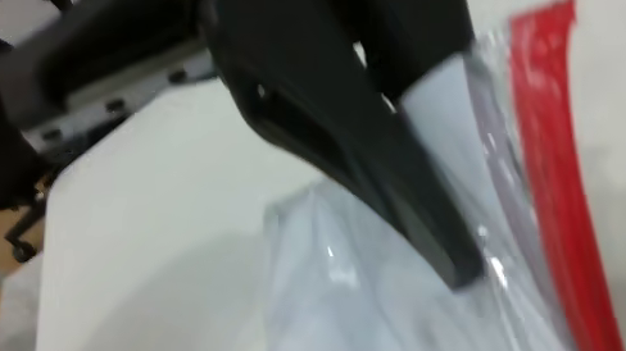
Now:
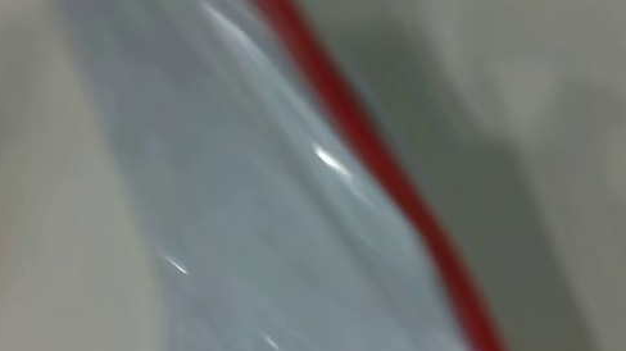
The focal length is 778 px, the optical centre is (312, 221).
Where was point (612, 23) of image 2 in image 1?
out of view
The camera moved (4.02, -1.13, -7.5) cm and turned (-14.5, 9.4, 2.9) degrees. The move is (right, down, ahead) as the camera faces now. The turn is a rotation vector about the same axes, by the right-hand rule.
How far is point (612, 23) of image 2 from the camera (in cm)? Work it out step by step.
Same point in image 1: out of view, so can't triangulate
Depth ≈ 29.3 cm
